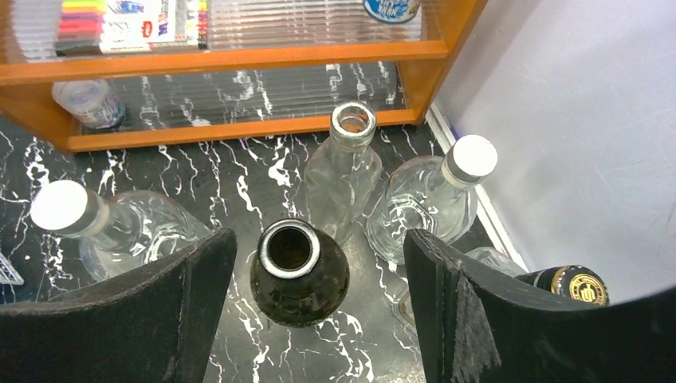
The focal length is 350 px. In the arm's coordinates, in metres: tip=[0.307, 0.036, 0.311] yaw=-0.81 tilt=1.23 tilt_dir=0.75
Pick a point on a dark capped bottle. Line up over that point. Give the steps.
Dark capped bottle: pixel (575, 286)
Going straight down, the gripper lands at: (320, 240)
Gap right in the image ≈ 0.126 m
Gap up in the image ≈ -0.020 m
Image right, in the arm's axes = (cos(yaw), sin(yaw)) = (cos(-0.81), sin(-0.81)) = (0.689, -0.724)
Image up, in the arm's axes = (-sin(yaw), cos(yaw)) = (0.724, 0.689)
Move = gap right × image right + gap up × image up = 0.126 × (0.689, -0.724) + (-0.020) × (0.724, 0.689) = (0.072, -0.105) m
New position = tip + move = (0.307, 0.036) + (0.072, -0.105) = (0.379, -0.069) m
Distance to move = √(0.072² + (-0.105)²) = 0.127 m
Already lined up (within 0.02 m)? 0.127 ≥ 0.02, so no
